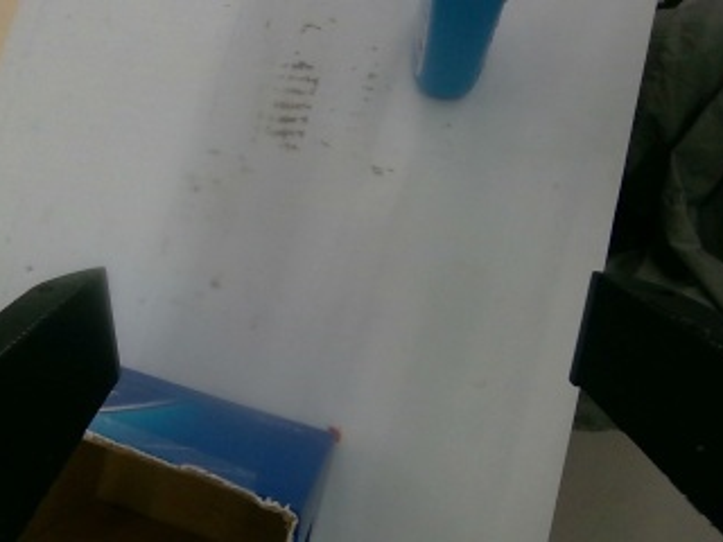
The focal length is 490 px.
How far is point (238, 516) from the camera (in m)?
0.34
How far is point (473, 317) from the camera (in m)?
0.33
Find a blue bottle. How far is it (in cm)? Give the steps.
Position in the image: (457, 28)
Edge pixels: (419, 41), (484, 51)
Size in pixels = sqrt((484 - 419)^2 + (51 - 41)^2) = 66 px
Actual size ≈ 4.0 cm
Depth = focal length * actual size / size in pixels = 490 * 4.0 / 66 = 29.7 cm
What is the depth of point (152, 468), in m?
0.35
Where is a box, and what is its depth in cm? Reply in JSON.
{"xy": [193, 468], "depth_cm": 18.5}
